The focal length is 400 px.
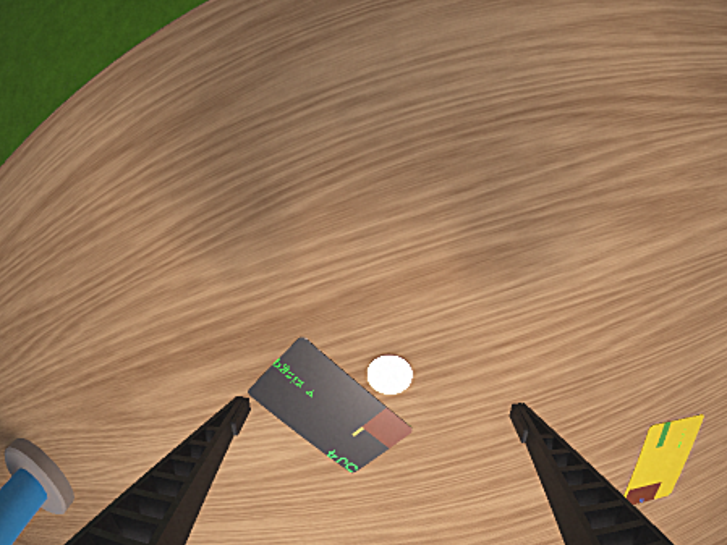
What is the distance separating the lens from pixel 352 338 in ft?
0.666

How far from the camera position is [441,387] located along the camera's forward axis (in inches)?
8.14

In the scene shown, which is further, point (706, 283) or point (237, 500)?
point (237, 500)

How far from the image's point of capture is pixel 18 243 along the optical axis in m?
0.207

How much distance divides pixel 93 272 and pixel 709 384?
414 mm

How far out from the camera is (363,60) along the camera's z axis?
0.165m

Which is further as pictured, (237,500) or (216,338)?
(237,500)

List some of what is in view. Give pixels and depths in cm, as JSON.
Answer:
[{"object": "card", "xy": [327, 406], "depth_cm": 21.5}, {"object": "coin", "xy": [389, 374], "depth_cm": 20.5}]

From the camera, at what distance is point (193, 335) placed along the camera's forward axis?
0.694 feet

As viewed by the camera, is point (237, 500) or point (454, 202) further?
point (237, 500)

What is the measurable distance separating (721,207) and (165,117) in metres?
0.310

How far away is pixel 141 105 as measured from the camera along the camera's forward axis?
0.177 meters

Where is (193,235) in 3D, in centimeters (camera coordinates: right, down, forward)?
(-8.9, -2.1, 19.5)

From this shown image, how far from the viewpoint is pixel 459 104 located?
0.167 m

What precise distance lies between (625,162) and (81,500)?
519 millimetres

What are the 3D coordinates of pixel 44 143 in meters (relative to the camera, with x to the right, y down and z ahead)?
(-0.201, -0.087, 0.186)

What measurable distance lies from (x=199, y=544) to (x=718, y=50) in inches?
20.83

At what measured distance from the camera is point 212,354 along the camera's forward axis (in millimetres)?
214
